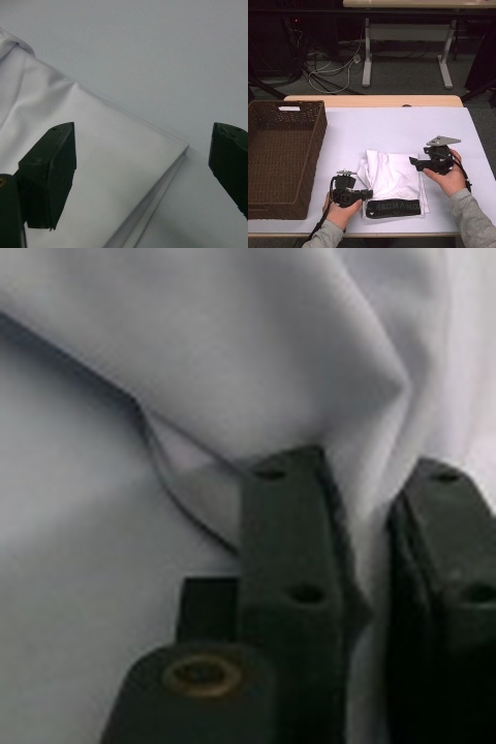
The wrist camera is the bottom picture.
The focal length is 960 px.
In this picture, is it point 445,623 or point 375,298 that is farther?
point 375,298

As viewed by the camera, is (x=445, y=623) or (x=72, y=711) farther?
(x=72, y=711)

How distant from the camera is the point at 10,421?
3.89 inches

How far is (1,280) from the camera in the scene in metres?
0.098

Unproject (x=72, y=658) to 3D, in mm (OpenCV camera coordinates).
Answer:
(-19, 18, 103)

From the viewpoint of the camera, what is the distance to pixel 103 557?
99mm

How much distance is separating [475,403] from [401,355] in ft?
0.061

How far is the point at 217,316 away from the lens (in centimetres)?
10.2

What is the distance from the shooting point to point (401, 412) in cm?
10.4

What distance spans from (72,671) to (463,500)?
4.6cm

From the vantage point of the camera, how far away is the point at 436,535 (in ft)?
0.293

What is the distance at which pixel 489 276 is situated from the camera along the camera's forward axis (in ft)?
0.441

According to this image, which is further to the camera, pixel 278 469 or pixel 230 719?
pixel 278 469

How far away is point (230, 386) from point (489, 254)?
0.054 m

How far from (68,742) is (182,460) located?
0.106 ft

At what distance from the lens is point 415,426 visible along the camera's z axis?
105 mm

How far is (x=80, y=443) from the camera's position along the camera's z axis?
101mm

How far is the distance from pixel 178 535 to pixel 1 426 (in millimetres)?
21

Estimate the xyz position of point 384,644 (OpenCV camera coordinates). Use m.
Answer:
(0.014, 0.015, 0.094)

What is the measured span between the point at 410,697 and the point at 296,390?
1.43 inches

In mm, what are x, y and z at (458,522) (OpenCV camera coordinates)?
(21, 3, 92)
